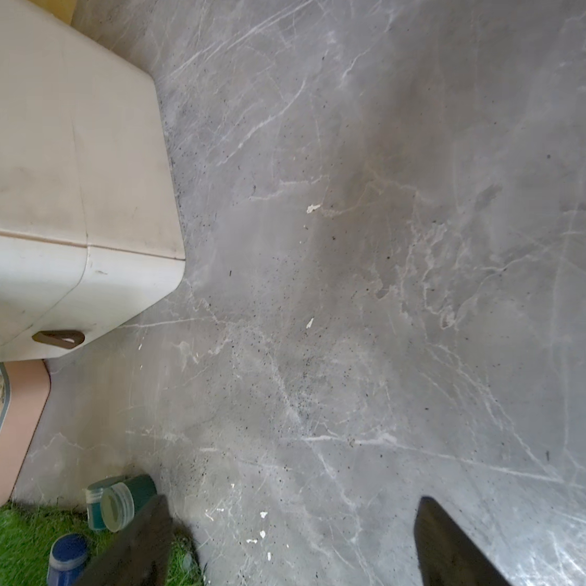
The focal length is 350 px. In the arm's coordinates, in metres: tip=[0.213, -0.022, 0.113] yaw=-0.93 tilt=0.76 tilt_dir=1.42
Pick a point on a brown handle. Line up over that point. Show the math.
Brown handle: pixel (65, 339)
Where the gripper would land: (403, 425)
Gap right in the image ≈ -0.279 m
Gap up in the image ≈ 0.039 m
Image right, in the arm's axes = (cos(yaw), sin(yaw)) = (cos(-0.93), sin(-0.93)) = (0.598, -0.802)
Image up, in the arm's axes = (-sin(yaw), cos(yaw)) = (0.802, 0.598)
Move = gap right × image right + gap up × image up = -0.279 × (0.598, -0.802) + 0.039 × (0.802, 0.598) = (-0.136, 0.247) m
New position = tip + move = (0.213, -0.022) + (-0.136, 0.247) = (0.077, 0.225) m
Length of the move = √((-0.136)² + 0.247²) = 0.282 m
Lined up already (within 0.02 m)? 0.282 ≥ 0.02, so no
